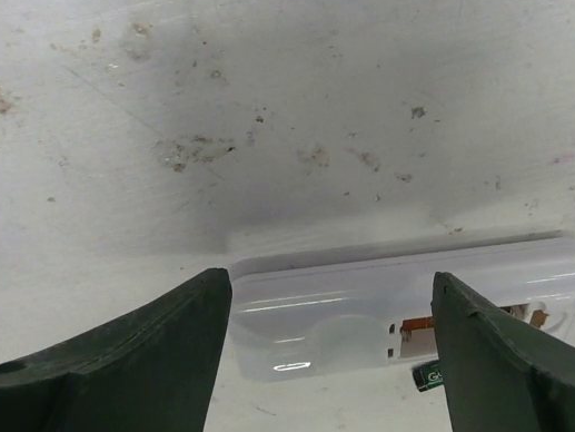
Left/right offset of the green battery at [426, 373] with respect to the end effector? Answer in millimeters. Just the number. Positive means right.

41

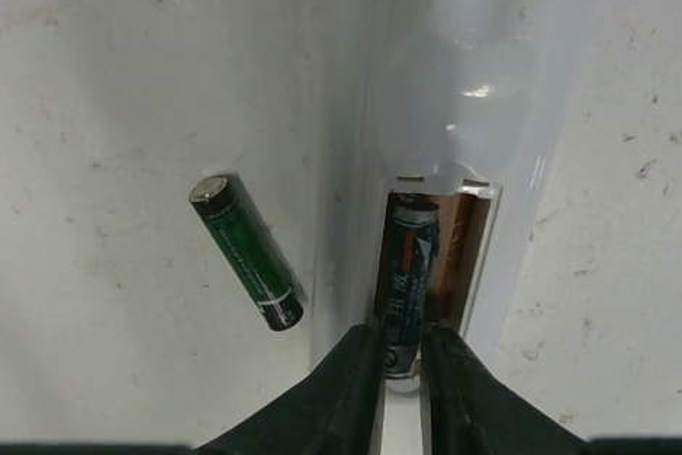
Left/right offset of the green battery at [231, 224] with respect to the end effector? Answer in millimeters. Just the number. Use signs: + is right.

-39

